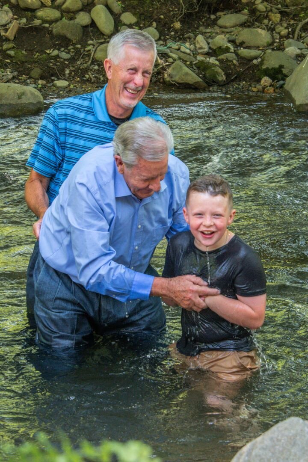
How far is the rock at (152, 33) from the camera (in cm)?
1344.5
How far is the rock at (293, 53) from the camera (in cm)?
1299.2
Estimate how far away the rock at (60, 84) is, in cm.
1220.3
